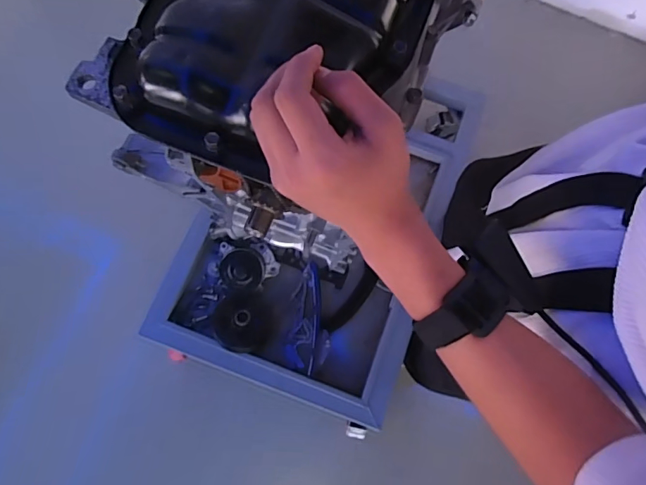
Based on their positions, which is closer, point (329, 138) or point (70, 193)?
point (329, 138)

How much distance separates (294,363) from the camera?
1.088m

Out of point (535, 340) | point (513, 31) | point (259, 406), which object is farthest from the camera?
point (259, 406)

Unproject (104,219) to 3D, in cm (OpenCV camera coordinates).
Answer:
(-91.9, -9.6, 196.4)

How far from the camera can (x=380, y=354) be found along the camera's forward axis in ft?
3.874

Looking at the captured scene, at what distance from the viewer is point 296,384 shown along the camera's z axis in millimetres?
1080

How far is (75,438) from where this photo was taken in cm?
157.8

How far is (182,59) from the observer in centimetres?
31.5

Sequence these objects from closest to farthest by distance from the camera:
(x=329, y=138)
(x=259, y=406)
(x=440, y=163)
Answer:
(x=329, y=138) < (x=440, y=163) < (x=259, y=406)

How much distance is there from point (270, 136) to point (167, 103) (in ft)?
0.364

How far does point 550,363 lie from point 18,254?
79.27 inches

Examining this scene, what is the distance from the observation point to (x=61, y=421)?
1.609 m

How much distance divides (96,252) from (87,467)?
82.8 cm

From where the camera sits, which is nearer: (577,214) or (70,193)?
(577,214)

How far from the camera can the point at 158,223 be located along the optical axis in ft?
6.677

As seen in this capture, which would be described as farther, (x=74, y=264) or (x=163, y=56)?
(x=74, y=264)

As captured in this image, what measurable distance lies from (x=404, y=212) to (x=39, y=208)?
1969 mm

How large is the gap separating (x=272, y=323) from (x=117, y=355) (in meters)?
1.054

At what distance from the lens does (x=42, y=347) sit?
5.756ft

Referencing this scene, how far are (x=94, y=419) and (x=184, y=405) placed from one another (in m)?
0.305

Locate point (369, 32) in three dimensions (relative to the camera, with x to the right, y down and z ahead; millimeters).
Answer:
(35, -156, 347)

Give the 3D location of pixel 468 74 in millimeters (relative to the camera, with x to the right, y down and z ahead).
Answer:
(530, -610, 1694)

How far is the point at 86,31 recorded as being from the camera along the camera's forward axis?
168.5cm
